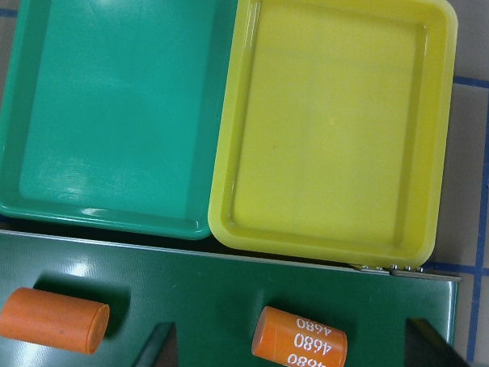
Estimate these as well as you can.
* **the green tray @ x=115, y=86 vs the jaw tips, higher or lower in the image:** Higher
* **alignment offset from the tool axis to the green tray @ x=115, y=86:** Left: 18.1 centimeters / up: 15.1 centimeters
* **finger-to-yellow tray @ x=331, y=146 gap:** 32.4 centimeters
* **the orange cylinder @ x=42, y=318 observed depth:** 33.6 centimeters
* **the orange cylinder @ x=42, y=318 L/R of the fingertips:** Left
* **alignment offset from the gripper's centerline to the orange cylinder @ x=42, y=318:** Left: 20.8 centimeters / down: 7.4 centimeters
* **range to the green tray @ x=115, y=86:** 43.8 centimeters
